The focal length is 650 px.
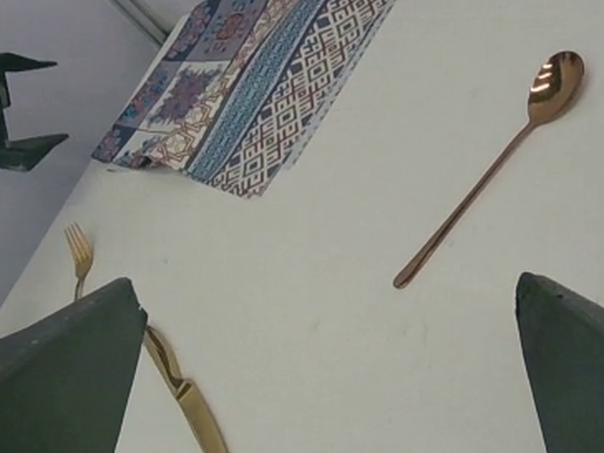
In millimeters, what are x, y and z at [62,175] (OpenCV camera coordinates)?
(-348, -75, 958)

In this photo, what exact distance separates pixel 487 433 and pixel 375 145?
10.74 inches

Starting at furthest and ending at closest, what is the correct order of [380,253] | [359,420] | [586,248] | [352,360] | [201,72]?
1. [201,72]
2. [380,253]
3. [352,360]
4. [359,420]
5. [586,248]

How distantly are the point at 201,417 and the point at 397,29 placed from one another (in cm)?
40.2

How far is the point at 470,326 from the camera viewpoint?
398 mm

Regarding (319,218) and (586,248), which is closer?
(586,248)

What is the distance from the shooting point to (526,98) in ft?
1.550

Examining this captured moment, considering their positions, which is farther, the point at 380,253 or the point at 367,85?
the point at 367,85

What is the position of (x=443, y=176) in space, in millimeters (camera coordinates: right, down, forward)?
(107, -38, 483)

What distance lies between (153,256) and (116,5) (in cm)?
52.3

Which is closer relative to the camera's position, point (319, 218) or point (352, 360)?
point (352, 360)

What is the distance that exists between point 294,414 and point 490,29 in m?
0.354

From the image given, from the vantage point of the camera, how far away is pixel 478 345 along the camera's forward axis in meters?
0.387

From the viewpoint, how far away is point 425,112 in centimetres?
53.5

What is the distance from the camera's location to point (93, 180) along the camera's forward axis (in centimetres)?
87.4

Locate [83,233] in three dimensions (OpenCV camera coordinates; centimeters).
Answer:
(-26.4, 0.8, 79.8)

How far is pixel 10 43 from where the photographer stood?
0.900 metres

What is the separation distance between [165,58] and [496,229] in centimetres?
64.6

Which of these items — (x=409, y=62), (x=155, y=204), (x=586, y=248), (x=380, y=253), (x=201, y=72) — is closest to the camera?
(x=586, y=248)

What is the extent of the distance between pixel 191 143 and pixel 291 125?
0.128m

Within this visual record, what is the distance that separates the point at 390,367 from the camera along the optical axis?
41.8cm

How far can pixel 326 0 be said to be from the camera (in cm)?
71.7

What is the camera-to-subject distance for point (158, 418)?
52.9 cm
